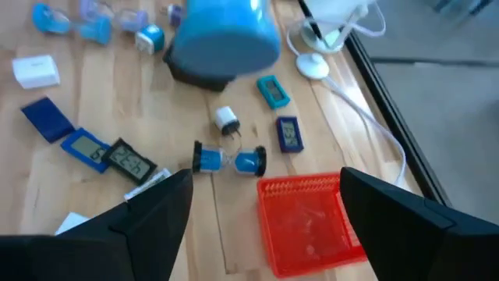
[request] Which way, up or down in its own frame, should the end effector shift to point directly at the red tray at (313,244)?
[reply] down
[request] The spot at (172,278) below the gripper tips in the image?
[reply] yes
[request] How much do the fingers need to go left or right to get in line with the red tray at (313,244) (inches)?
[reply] 3.1 in to the right
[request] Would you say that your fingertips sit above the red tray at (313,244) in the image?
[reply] yes
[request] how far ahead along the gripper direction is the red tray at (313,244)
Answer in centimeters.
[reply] approx. 17.9 cm
